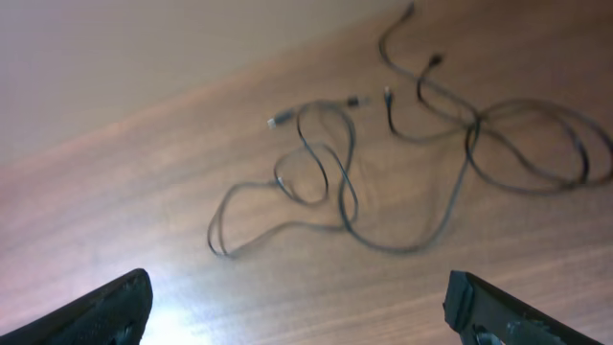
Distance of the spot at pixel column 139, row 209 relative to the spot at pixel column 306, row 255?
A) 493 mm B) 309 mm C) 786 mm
B) 309 mm
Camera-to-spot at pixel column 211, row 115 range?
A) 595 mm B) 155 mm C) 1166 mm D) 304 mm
A) 595 mm
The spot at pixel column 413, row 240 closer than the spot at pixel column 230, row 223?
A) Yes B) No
A) Yes
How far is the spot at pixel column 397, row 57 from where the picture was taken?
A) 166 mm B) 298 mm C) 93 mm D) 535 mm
D) 535 mm
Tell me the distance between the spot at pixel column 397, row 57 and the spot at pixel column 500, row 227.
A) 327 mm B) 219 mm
A) 327 mm
